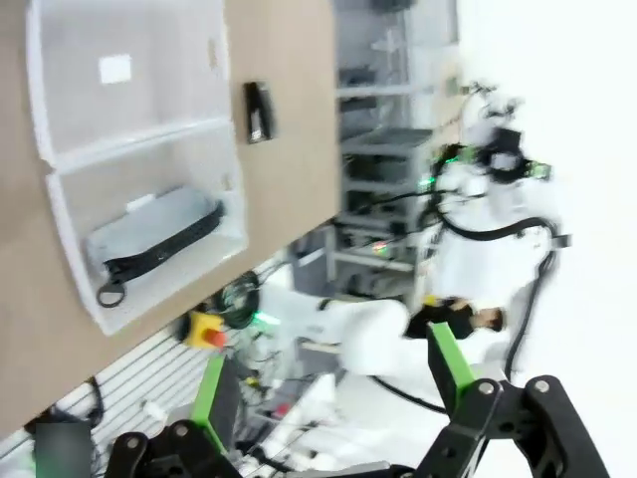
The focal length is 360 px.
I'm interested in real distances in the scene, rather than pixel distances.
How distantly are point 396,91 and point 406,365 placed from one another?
67.20 inches

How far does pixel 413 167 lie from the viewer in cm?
229.5

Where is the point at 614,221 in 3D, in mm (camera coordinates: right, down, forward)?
(3197, -250, 2969)

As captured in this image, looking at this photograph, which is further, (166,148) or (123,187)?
(166,148)

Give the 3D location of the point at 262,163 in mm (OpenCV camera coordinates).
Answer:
(-116, -164, 717)

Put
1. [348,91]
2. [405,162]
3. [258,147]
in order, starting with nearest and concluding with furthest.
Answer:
1. [258,147]
2. [348,91]
3. [405,162]

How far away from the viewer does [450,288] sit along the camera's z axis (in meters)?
2.415

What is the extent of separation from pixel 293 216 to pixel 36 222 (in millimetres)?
579

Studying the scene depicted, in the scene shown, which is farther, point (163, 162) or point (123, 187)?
point (163, 162)

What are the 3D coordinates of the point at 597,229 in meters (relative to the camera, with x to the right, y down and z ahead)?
(3.051, -0.166, 3.125)

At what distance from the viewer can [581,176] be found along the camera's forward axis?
3118 millimetres

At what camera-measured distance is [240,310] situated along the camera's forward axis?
905 mm

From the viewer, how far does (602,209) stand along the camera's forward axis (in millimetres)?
3038

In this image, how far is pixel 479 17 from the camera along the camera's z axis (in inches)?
122.58

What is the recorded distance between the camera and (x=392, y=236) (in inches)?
112.36

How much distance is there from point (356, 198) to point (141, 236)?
8.586ft

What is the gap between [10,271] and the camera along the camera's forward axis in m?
0.318

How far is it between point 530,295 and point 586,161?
3.580 m

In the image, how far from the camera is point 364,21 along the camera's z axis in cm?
285.4

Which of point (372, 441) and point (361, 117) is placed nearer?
point (372, 441)

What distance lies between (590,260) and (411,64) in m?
3.115

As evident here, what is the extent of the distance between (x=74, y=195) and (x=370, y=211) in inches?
105.72

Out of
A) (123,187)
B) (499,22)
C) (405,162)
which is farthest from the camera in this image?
(499,22)
